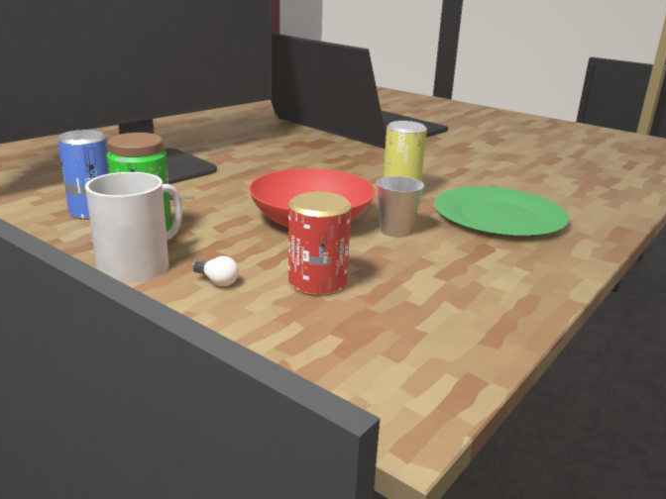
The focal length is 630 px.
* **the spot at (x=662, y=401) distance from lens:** 76.9 in
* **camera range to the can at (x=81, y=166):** 35.9 in
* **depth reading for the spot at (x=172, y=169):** 45.0 in
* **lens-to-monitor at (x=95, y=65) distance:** 40.2 in
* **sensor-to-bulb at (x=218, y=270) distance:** 29.8 in
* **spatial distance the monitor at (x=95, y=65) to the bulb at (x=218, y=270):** 19.0 in
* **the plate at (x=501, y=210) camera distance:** 40.8 in
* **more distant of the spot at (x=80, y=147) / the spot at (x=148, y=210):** the spot at (x=80, y=147)
